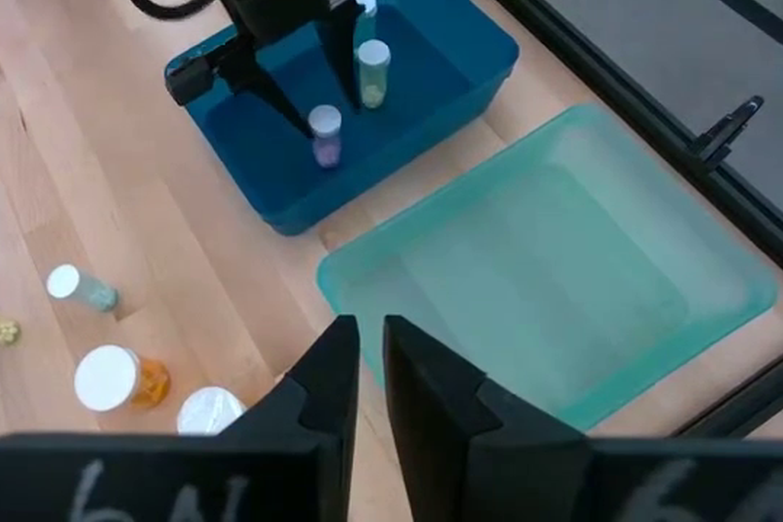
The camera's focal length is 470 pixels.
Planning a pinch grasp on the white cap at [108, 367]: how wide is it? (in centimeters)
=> 4.4 cm
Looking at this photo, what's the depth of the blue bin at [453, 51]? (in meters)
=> 0.449 m
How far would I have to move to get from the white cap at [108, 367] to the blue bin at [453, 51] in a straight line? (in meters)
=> 0.406 m
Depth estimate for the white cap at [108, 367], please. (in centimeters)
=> 31.9 cm
